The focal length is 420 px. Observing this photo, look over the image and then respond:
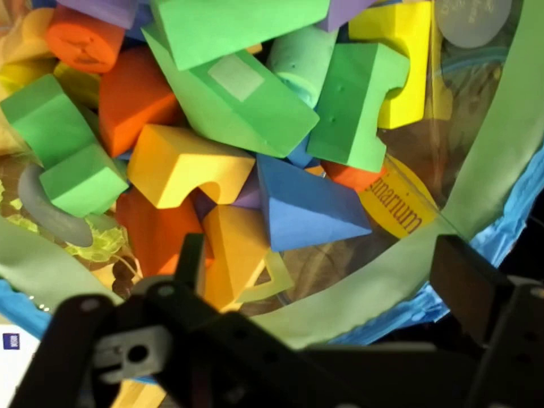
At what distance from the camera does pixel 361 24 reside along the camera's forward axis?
28.0cm

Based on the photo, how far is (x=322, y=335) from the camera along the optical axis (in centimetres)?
31.4

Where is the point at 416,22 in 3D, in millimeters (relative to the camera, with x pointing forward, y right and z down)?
(278, 94, -119)

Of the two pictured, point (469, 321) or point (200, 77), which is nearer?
point (469, 321)

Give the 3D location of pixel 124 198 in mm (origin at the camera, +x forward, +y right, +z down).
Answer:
(329, -119, -5)

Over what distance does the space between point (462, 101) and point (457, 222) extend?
0.278ft

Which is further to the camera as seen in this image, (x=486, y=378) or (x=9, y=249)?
(x=9, y=249)

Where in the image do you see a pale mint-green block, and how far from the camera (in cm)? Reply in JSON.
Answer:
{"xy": [300, 57], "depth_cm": 25.1}

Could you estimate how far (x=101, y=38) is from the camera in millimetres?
218

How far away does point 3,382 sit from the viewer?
0.608 m

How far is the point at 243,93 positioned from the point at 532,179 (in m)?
0.172

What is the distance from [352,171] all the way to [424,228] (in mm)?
70

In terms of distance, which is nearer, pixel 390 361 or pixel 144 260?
pixel 390 361

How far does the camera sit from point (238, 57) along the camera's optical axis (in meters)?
0.237

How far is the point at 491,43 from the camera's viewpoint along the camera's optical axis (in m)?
0.252

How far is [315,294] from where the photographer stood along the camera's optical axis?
1.125 feet

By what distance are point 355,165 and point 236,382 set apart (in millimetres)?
223

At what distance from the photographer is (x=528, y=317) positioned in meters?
0.105
